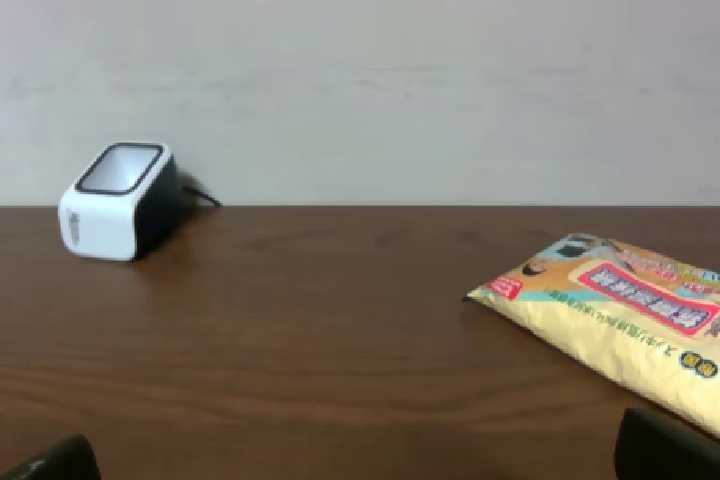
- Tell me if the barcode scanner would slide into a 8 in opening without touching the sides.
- yes
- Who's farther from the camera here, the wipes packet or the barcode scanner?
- the barcode scanner
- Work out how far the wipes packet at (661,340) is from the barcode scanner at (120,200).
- ~18.1 in
